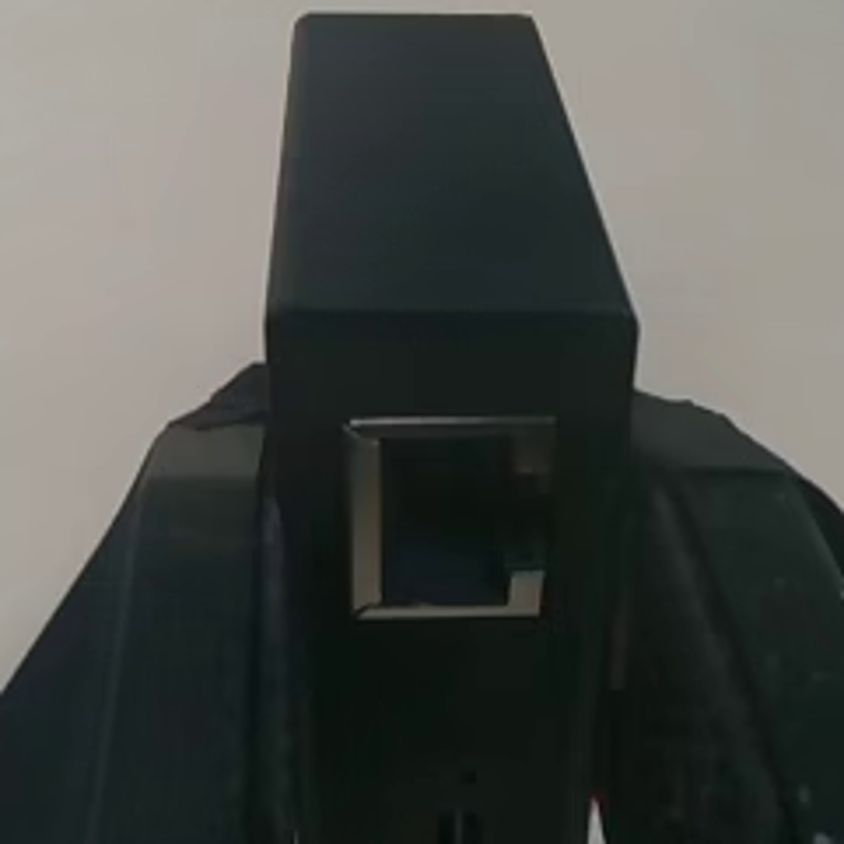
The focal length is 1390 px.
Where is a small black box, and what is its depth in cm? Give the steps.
Pixel: (446, 379)
Edges: (274, 500), (621, 500)
Span in pixels = 621 - 274 = 347 px
Real span ≈ 1.9 cm
Distance from the camera = focal length * real span / span in pixels = 1390 * 1.9 / 347 = 7.6 cm
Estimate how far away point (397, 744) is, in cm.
8.1
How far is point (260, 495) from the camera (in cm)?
7.6
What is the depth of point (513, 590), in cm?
7.7
